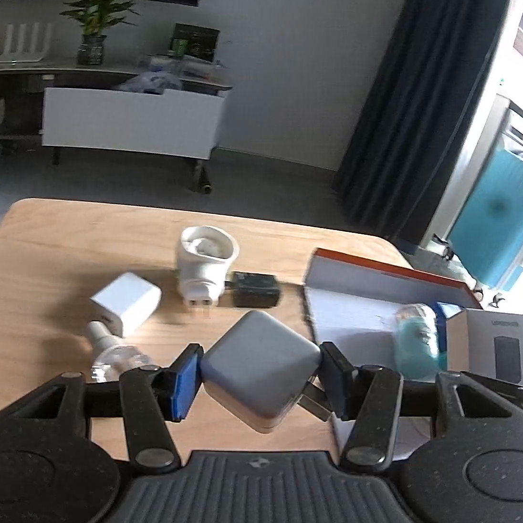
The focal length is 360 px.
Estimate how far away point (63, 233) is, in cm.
36.4
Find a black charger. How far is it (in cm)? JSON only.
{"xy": [256, 289], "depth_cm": 34.8}
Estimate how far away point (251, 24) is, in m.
1.269
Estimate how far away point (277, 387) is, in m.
0.126
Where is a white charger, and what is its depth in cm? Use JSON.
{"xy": [128, 304], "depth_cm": 27.6}
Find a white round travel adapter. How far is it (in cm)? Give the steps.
Pixel: (206, 264)
Edges: (207, 225), (207, 304)
Apparent size = 304 - 225 = 79 px
Actual size ≈ 7.5 cm
Distance from the camera = focal length · actual size / apparent size = 360 · 7.5 / 79 = 34.2 cm
